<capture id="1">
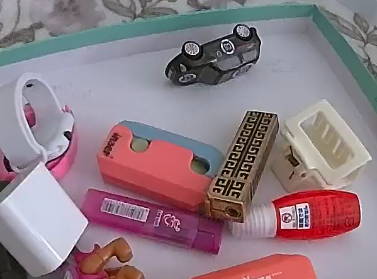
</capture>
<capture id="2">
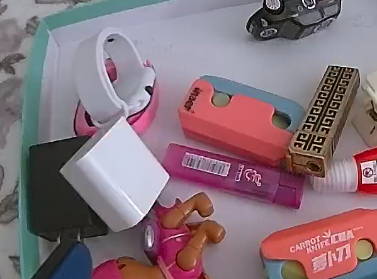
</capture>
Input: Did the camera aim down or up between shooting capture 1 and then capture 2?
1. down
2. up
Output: 1
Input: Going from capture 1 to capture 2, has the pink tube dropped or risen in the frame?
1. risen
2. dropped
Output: 1
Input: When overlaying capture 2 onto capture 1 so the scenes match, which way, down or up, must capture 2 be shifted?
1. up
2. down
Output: 2
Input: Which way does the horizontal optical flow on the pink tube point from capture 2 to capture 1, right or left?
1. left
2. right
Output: 1
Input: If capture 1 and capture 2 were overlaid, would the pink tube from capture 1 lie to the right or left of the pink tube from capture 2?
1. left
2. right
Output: 1
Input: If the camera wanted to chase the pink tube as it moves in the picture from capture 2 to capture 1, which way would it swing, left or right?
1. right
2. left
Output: 2
